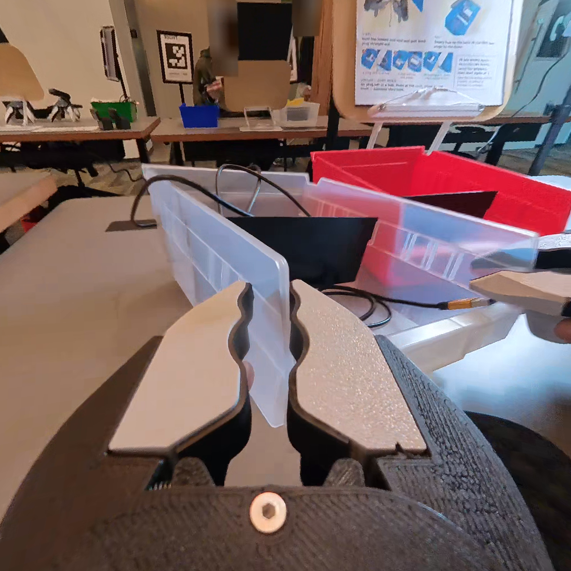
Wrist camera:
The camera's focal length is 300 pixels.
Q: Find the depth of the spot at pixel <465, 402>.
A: 23.4 cm
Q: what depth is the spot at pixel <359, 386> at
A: 7.7 cm
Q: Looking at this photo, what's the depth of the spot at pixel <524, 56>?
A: 462.9 cm
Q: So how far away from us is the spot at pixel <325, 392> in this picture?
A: 7.5 cm
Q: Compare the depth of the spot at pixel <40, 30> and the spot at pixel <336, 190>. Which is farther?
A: the spot at pixel <40, 30>
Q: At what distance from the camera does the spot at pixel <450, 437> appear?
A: 6.6 cm
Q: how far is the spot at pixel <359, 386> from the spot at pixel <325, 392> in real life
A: 0.9 cm
